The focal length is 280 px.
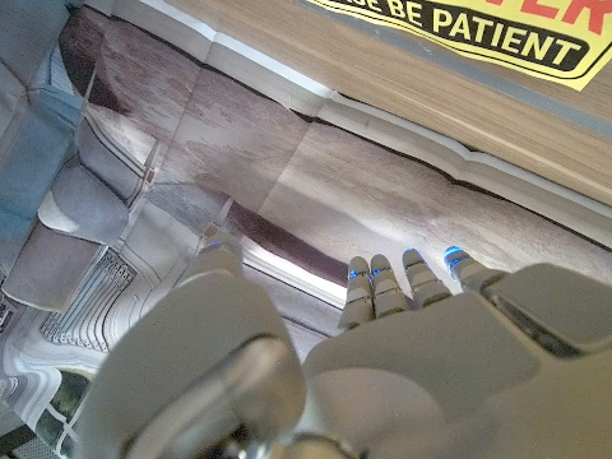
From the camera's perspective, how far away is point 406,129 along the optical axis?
1.301 ft

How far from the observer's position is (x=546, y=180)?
12.80 inches

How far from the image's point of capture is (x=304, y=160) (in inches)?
17.32

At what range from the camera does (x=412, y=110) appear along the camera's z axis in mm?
365

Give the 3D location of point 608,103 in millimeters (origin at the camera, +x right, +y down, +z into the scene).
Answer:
(217, -83, 179)

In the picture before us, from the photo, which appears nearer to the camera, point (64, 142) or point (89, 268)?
point (89, 268)

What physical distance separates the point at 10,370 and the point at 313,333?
2.071 feet

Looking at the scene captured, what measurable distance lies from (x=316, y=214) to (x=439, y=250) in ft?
0.556

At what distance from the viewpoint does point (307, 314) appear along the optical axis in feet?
1.379

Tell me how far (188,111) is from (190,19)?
13.7cm

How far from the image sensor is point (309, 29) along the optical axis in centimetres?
33.6

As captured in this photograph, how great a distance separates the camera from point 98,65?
587 mm

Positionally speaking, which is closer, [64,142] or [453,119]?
[453,119]

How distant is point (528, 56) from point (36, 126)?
908 mm

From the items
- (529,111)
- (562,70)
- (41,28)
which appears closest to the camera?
(562,70)

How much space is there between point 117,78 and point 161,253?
301 millimetres

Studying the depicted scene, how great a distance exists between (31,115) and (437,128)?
2.848 feet

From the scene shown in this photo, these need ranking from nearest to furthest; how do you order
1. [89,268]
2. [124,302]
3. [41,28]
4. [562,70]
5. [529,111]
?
[562,70] < [529,111] < [124,302] < [89,268] < [41,28]

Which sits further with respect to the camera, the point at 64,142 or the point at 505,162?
the point at 64,142

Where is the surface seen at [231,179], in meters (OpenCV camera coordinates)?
(-0.119, -0.076, 0.494)

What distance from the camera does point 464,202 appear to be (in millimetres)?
336

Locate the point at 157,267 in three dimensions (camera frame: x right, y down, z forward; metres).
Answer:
(-0.242, 0.059, 0.506)

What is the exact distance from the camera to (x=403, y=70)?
29.5 cm
